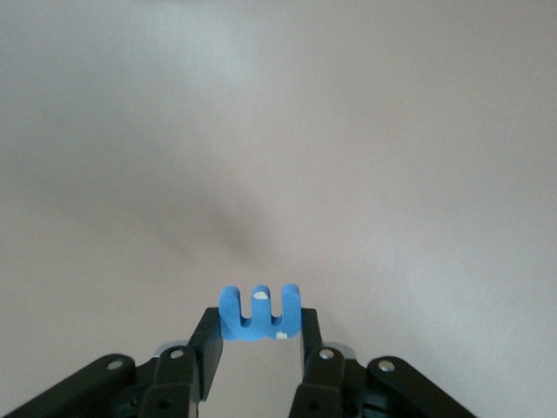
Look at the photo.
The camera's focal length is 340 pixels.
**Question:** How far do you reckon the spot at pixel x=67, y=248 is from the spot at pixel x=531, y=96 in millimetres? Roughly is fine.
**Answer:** 334 mm

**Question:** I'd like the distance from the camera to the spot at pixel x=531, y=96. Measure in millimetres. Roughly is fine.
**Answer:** 222 mm

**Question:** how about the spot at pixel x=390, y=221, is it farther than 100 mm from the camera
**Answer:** Yes

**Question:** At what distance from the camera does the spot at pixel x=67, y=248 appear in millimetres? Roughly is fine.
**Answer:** 237 mm

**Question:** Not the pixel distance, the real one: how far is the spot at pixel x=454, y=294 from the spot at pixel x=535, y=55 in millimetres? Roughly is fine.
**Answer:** 168 mm

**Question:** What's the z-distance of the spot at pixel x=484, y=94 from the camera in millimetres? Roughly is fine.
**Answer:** 223 mm

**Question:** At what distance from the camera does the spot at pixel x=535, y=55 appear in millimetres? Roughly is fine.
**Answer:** 220 mm

